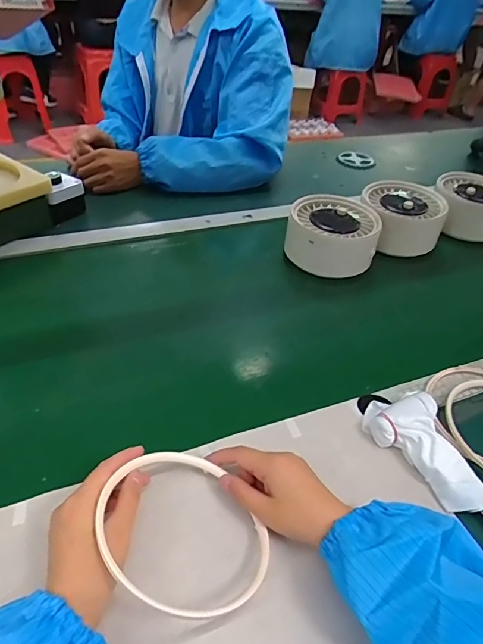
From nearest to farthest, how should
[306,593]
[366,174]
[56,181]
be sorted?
[306,593] < [56,181] < [366,174]

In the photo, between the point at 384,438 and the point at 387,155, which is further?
the point at 387,155

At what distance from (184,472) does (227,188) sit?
0.643 m

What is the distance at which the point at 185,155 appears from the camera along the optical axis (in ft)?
2.763

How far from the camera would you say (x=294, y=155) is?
3.429ft

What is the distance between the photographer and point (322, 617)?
345 mm

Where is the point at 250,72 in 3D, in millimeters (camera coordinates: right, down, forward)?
(18, -482, 888)

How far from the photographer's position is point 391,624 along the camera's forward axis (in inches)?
11.81

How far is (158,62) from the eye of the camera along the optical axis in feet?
3.319

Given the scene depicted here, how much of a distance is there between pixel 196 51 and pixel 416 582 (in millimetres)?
983

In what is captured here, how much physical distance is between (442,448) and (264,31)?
819mm

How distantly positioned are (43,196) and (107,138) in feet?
0.883

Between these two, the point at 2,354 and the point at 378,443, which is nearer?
the point at 378,443

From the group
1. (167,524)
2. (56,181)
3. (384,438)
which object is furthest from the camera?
(56,181)

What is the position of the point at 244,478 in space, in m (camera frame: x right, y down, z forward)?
(0.003, 0.140, 0.410)

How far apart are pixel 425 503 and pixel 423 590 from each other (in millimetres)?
144

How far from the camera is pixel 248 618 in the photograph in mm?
347

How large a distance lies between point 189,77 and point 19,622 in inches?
38.38

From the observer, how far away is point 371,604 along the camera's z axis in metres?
0.309

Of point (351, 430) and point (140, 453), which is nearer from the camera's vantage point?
point (140, 453)

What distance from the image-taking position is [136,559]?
0.375 meters

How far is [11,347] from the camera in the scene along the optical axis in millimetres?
771

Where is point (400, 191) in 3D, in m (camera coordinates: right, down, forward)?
(0.272, -0.223, 0.788)
